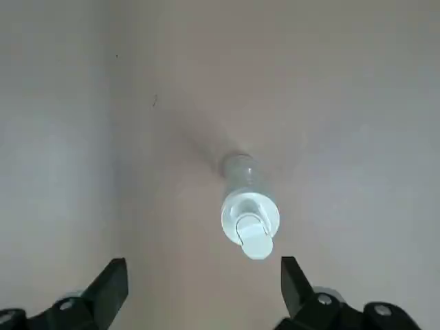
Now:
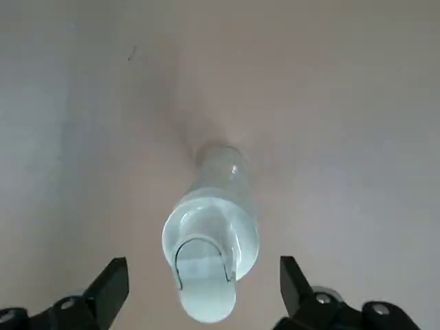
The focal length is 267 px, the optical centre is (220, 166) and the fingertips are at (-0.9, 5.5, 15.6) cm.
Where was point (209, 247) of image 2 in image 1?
[252, 219]
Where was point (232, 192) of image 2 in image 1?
[255, 188]
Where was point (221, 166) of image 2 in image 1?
[241, 171]
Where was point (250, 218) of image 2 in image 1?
[272, 201]
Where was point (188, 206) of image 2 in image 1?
[231, 202]
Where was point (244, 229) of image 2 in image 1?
[269, 208]
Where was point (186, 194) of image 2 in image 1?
[226, 196]
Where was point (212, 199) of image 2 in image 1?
[244, 194]
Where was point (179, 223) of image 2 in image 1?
[230, 214]
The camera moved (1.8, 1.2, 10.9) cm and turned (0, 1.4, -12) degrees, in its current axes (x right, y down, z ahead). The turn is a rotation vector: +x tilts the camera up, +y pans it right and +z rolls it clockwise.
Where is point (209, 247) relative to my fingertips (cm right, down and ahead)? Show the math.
In image 1: (252, 219)
Lens distortion: small
Corrected for the turn = (252, 219) rotated by (0, -1.4, 12) degrees = (234, 224)
Parallax in x = 234 − 209 = 25 px
Pixels from centre = 234 − 220 = 14 px
Depth = (focal length × move right − pixels from centre × move ahead) ÷ parallax = (267 × 1.8 − 14 × 10.9) ÷ 25 = (480.6 − 152.6) ÷ 25 = 328 ÷ 25 = 13.1 cm
Right of the camera = (x − centre x) × depth ÷ focal length = (209 − 220) × 13.1 ÷ 267 = -0.5 cm
Down from the camera = (y − centre y) × depth ÷ focal length = (247 − 166) × 13.1 ÷ 267 = 4.0 cm
From the fingertips = (right, down, depth) − fingertips = (-0.5, 4.0, 13.1) − (-0.9, 5.5, 15.6) = (0.4, -1.5, -2.5) cm
Is that point where the fingertips would close? maybe
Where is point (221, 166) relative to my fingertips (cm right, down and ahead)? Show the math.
In image 1: (241, 171)
Lens distortion: small
Corrected for the turn = (241, 171) rotated by (0, -1.4, 12) degrees = (233, 175)
Parallax in x = 233 − 221 = 12 px
Pixels from centre = 233 − 220 = 13 px
Depth = (focal length × move right − pixels from centre × move ahead) ÷ parallax = (267 × 1.8 − 13 × 10.9) ÷ 12 = (480.6 − 141.7) ÷ 12 = 338.9 ÷ 12 = 28.2 cm
Right of the camera = (x − centre x) × depth ÷ focal length = (221 − 220) × 28.2 ÷ 267 = 0.1 cm
Down from the camera = (y − centre y) × depth ÷ focal length = (166 − 166) × 28.2 ÷ 267 = 0.0 cm
From the fingertips = (right, down, depth) − fingertips = (0.1, 0.0, 28.2) − (-0.9, 5.5, 15.6) = (1.0, -5.5, 12.6) cm
Is that point where the fingertips would close? no
